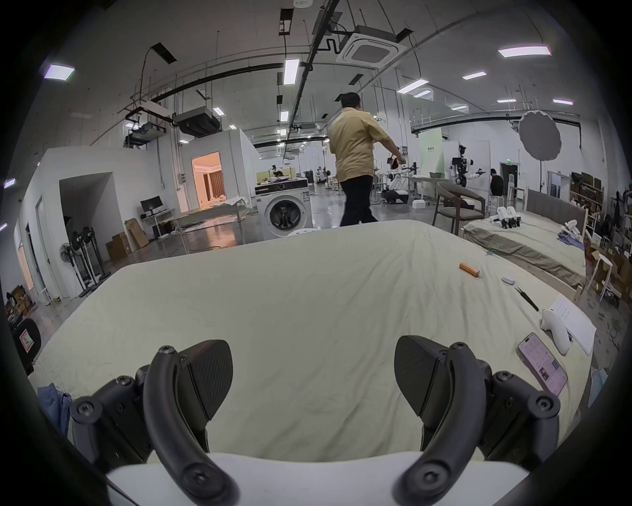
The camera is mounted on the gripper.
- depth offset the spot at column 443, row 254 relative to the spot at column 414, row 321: 24.1 centimetres
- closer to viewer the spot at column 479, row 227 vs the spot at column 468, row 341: the spot at column 468, row 341
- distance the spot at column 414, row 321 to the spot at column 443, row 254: 38.0 centimetres
